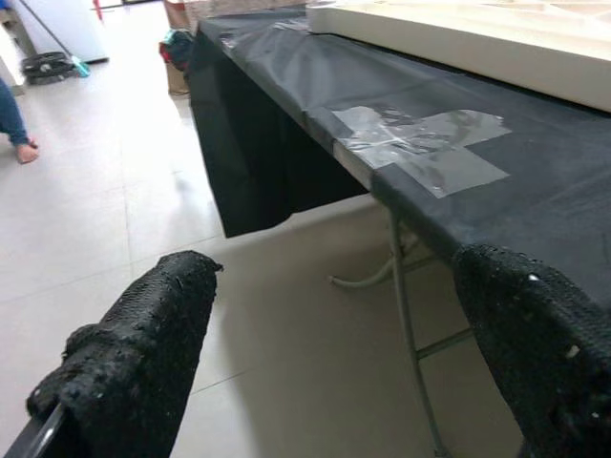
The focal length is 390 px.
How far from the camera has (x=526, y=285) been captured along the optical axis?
2.90 inches

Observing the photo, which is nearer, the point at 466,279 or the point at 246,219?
the point at 466,279

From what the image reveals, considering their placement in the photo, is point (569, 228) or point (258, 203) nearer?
point (569, 228)

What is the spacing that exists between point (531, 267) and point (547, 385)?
2.2 cm

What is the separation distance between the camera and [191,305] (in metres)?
0.083

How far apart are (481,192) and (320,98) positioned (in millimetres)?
198

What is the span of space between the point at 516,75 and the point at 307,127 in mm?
196

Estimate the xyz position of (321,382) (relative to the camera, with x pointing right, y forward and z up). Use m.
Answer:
(0.021, 0.845, -0.328)

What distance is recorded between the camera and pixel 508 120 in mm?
299

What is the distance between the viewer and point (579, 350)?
60mm

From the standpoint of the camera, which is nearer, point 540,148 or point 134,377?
point 134,377

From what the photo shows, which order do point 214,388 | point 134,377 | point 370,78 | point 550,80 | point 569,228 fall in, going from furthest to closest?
point 214,388
point 370,78
point 550,80
point 569,228
point 134,377

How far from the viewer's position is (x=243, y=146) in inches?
35.06

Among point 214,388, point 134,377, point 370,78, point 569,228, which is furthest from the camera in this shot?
point 214,388

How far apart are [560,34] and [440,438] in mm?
680

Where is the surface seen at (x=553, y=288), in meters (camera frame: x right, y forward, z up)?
(0.044, 0.071, -0.011)

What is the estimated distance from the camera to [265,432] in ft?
2.564

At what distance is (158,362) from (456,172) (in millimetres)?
223

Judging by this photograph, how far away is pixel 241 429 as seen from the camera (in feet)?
2.589

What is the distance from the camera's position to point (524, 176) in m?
0.236

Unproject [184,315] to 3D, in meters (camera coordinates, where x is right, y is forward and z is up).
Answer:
(-0.026, 0.078, -0.017)

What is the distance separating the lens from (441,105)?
334mm
